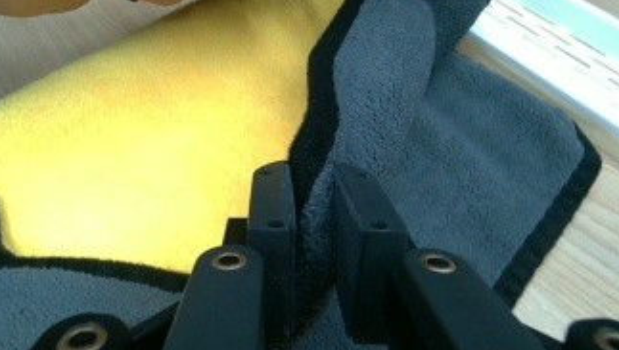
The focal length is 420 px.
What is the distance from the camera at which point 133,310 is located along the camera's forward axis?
10.5 centimetres

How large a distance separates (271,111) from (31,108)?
0.296 feet

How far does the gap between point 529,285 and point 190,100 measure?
0.15 meters

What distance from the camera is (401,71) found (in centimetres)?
16.3

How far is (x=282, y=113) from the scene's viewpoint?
175mm

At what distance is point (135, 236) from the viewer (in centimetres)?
12.6

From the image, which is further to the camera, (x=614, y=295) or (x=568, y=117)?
(x=568, y=117)

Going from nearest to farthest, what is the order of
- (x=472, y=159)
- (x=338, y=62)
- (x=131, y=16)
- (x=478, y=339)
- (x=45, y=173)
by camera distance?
(x=478, y=339) → (x=45, y=173) → (x=338, y=62) → (x=472, y=159) → (x=131, y=16)

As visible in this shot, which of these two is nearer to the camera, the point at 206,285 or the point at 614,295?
the point at 206,285

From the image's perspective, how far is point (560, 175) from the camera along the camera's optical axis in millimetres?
189

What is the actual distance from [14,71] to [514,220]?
23.3cm

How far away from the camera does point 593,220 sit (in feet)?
0.61

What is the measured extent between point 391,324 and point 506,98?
0.17 metres

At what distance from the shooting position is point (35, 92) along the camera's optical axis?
5.89 inches

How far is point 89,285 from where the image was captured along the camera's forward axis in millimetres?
108

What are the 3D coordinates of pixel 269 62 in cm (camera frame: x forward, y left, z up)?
(18.9, 1.9, 5.1)

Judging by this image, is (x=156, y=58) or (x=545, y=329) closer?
(x=545, y=329)

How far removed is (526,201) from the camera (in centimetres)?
17.9

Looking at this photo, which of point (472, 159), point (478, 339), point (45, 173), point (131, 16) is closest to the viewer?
point (478, 339)

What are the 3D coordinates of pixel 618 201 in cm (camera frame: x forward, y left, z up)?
(19.6, -13.7, -1.2)

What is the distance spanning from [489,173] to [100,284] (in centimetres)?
15.5

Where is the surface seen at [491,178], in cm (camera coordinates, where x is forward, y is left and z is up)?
(18.1, -7.6, -0.2)

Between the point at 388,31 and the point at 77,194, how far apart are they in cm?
13.3
